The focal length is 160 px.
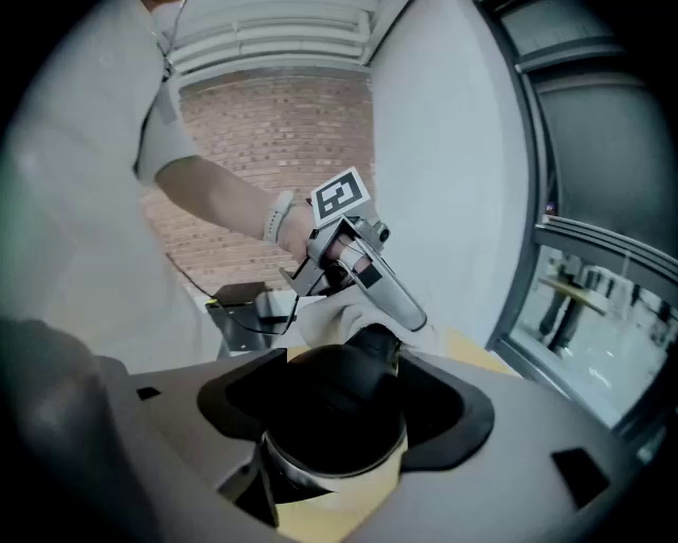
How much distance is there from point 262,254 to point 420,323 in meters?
1.417

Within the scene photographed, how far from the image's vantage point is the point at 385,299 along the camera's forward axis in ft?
0.459

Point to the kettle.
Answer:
[333, 407]

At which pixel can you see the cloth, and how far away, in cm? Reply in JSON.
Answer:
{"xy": [337, 314], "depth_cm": 17.7}

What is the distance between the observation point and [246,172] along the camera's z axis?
1.096 meters

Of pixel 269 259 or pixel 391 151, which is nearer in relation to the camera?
pixel 391 151

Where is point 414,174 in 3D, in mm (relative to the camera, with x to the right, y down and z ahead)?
(457, -578, 826)

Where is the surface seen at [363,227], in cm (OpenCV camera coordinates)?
(2.5, -4.2, 15.3)

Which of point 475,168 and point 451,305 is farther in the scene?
point 451,305

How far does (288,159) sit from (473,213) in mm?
1338

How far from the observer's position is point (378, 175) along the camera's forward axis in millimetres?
1268

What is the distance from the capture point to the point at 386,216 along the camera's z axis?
1263mm

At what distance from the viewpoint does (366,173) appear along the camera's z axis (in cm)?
131.6

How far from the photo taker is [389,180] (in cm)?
112.1

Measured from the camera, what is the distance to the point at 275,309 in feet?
4.771

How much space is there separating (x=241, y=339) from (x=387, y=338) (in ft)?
4.160

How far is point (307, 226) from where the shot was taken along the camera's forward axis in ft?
0.627

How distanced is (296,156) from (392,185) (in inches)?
32.37

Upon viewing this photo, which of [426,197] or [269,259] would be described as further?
[269,259]
